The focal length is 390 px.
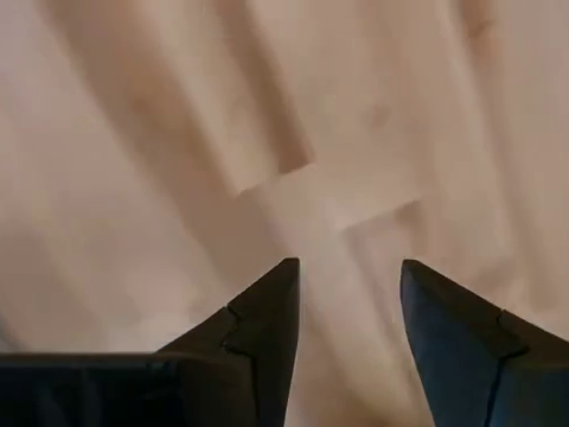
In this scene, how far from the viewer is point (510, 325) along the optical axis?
0.064m

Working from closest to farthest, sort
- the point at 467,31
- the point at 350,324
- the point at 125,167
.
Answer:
the point at 467,31, the point at 125,167, the point at 350,324

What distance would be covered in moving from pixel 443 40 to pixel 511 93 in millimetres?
44

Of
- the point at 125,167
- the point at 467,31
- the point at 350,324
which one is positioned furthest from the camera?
the point at 350,324

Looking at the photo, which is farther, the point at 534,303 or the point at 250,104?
the point at 534,303

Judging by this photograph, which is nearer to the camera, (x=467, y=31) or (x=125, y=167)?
(x=467, y=31)

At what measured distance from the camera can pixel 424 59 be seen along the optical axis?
18.2 centimetres

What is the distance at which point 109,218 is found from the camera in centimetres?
21.0

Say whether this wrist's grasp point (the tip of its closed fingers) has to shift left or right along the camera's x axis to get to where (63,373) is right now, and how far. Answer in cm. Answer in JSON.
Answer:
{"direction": "left", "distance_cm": 4.0}

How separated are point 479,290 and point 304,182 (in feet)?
0.400

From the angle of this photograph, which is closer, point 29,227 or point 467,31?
point 467,31

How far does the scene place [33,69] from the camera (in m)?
0.190

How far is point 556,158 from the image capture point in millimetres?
193

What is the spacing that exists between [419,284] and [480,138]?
0.453 ft

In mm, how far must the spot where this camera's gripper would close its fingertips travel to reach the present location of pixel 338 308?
119

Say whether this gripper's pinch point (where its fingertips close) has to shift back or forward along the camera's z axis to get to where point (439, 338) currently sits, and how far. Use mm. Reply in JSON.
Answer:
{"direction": "back", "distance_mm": 31}

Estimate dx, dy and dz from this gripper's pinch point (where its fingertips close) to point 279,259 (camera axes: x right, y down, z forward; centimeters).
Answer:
(-2.3, 0.5, 10.5)

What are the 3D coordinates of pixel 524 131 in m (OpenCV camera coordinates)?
(0.125, -0.043, 0.189)

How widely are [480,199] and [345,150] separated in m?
0.080

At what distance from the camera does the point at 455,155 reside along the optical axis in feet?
0.637

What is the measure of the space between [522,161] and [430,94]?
0.063 metres

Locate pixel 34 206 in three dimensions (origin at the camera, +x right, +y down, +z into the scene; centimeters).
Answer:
(-12.8, -0.3, 20.9)

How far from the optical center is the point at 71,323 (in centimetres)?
22.8

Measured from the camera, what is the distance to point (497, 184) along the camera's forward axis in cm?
19.8

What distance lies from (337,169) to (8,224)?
0.174 meters

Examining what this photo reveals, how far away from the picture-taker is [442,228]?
8.09 inches

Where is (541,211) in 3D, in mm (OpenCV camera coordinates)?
(143, -1, 201)
